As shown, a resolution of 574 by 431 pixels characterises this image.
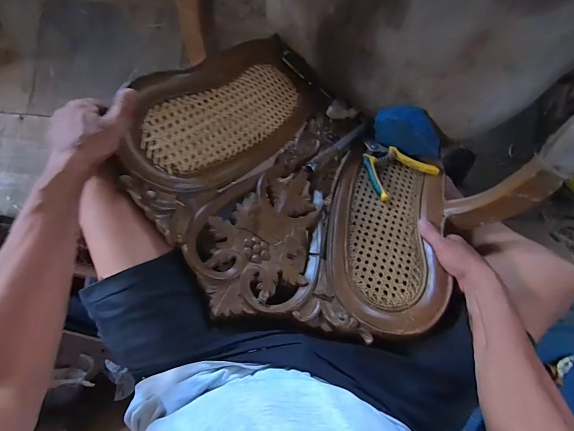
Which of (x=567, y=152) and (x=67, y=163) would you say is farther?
(x=567, y=152)

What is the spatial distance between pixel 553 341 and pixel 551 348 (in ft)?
0.056

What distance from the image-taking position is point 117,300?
400mm

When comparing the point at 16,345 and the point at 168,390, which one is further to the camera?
the point at 168,390

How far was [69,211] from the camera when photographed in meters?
0.341

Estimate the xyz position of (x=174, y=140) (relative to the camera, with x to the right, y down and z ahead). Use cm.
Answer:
(-17.7, -11.7, 46.3)

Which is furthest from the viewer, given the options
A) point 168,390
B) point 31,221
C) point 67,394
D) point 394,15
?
point 67,394

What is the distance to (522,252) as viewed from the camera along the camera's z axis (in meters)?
0.473

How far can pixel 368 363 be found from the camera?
1.355 ft

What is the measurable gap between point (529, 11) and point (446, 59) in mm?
120

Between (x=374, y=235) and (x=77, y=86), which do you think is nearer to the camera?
(x=374, y=235)

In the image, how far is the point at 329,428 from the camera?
27.9 cm

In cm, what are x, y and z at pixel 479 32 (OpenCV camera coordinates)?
(31.9, -30.4, 48.9)

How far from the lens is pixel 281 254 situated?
0.477m

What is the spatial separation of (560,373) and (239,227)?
79.3 cm

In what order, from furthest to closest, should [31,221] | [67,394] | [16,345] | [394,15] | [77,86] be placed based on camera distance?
1. [77,86]
2. [67,394]
3. [394,15]
4. [31,221]
5. [16,345]

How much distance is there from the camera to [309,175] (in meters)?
0.584

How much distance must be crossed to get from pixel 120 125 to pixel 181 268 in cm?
21.4

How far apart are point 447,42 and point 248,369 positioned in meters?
0.616

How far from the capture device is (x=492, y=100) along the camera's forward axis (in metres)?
0.552

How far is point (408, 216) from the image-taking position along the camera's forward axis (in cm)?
54.8

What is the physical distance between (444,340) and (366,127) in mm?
442

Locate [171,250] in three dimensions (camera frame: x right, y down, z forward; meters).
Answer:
(-0.172, 0.052, 0.437)
